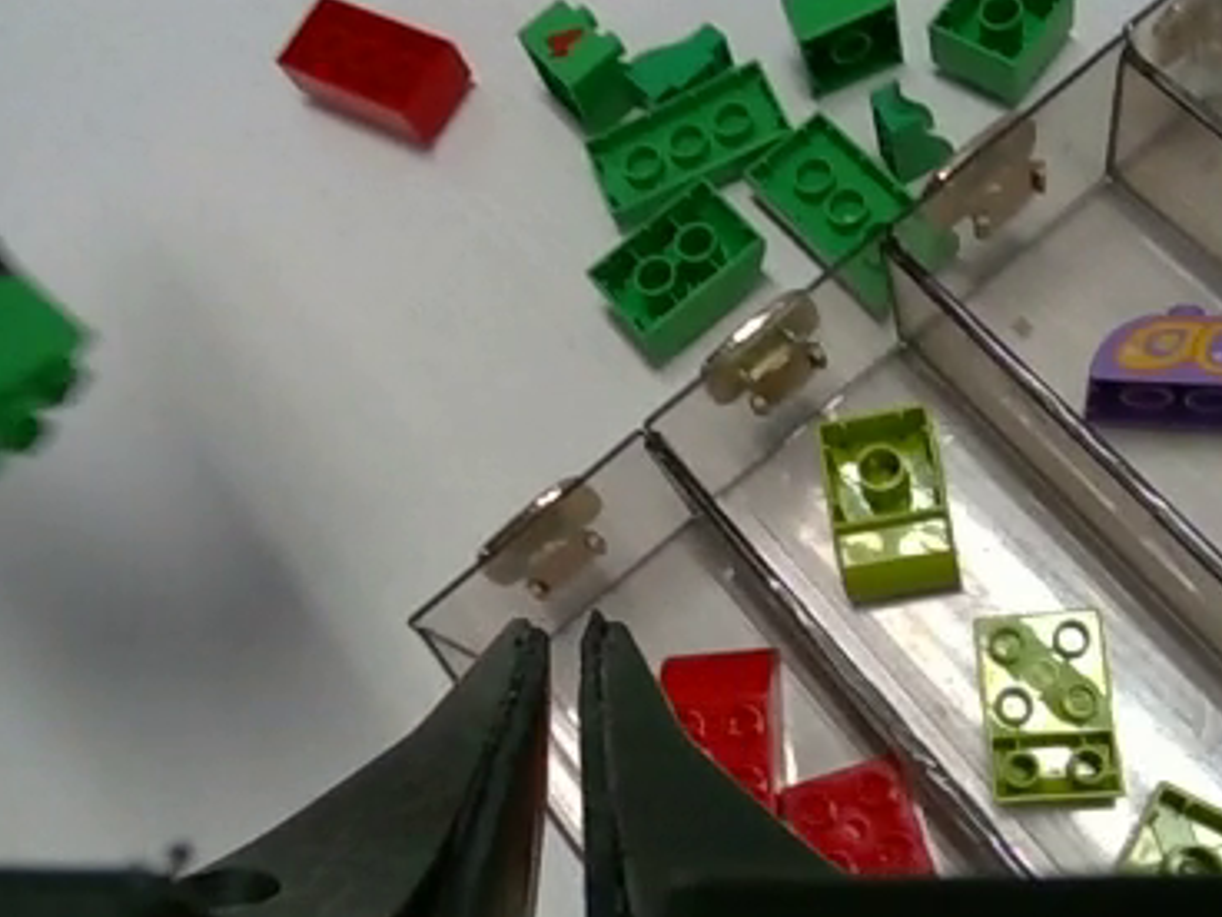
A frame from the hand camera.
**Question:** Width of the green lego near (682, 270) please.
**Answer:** About 0.051 m

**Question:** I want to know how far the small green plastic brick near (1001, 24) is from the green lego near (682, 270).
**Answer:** About 0.126 m

